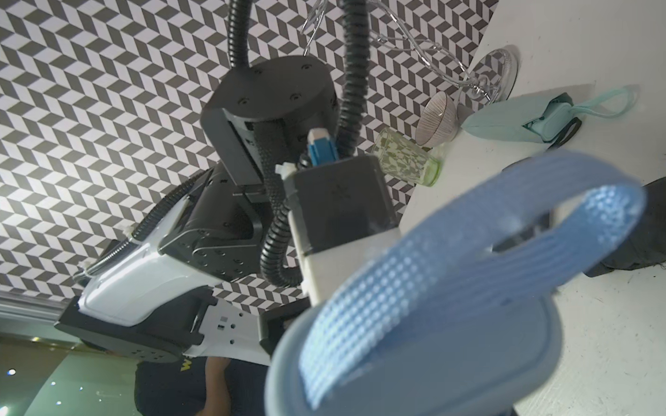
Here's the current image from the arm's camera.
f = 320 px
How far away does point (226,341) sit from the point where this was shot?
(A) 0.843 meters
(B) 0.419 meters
B
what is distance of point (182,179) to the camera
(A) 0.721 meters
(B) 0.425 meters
A
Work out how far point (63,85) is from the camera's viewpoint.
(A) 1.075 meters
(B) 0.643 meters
B
